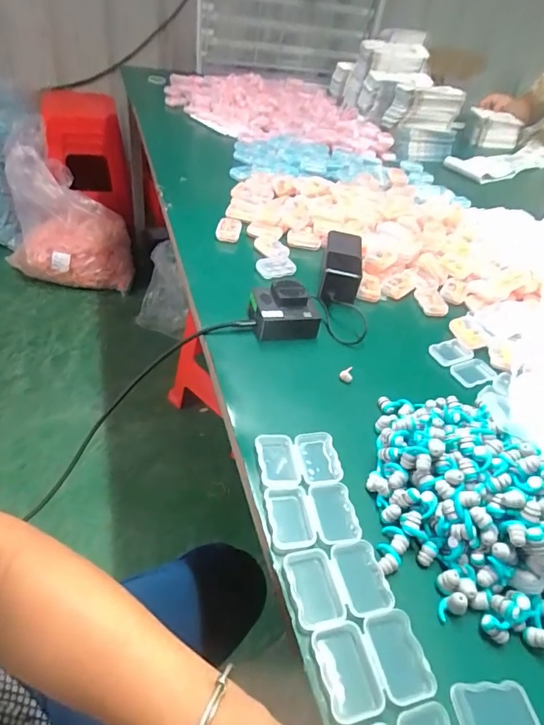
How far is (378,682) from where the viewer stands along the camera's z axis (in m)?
0.305

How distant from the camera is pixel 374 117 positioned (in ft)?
3.893

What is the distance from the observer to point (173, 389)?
56.02 inches

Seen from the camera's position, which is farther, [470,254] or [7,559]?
[470,254]

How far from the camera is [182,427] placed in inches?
53.55

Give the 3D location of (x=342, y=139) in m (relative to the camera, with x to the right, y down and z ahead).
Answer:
(0.177, -0.559, 1.145)

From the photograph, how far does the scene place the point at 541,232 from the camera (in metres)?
0.801

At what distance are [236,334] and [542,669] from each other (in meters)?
0.425

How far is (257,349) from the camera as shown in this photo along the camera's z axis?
0.559 m

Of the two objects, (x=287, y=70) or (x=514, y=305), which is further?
(x=287, y=70)

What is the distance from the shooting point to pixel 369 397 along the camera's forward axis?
1.710ft

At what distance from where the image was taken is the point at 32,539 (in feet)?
0.985

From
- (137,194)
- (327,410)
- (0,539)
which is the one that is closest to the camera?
(0,539)

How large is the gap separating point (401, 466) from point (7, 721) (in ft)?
1.184

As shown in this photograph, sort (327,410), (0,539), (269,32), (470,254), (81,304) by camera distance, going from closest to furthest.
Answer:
(0,539)
(327,410)
(470,254)
(269,32)
(81,304)

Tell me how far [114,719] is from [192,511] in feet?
3.325

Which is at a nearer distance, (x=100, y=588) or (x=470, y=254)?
(x=100, y=588)

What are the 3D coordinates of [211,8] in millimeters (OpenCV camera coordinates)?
(-193, -1119, 1440)

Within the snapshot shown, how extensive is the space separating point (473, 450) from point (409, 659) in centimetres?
17.4

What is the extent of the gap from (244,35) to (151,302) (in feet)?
2.995

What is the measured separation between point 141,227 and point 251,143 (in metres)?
1.050

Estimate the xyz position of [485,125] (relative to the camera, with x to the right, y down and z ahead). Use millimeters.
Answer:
(626, -695, 1337)

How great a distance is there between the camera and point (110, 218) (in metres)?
1.867
